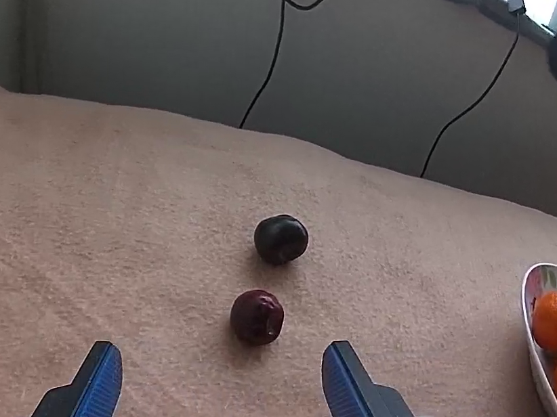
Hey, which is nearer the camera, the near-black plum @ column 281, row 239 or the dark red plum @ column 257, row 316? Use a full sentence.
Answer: Between the near-black plum @ column 281, row 239 and the dark red plum @ column 257, row 316, the one closer to the camera is the dark red plum.
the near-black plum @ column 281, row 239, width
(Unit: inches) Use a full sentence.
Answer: Side to side, the width of the near-black plum @ column 281, row 239 is about 1.1 in.
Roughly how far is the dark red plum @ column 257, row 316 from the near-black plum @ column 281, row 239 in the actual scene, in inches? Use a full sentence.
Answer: From the dark red plum @ column 257, row 316 to the near-black plum @ column 281, row 239 it is 2.0 in.
